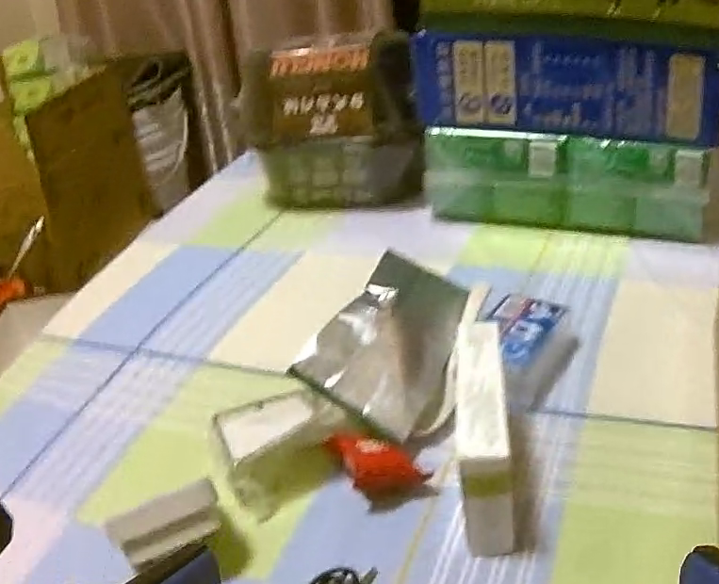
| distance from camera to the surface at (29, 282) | 118.6 centimeters. |
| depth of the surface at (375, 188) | 66.9 centimeters. |
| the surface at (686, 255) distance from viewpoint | 54.3 centimeters. |
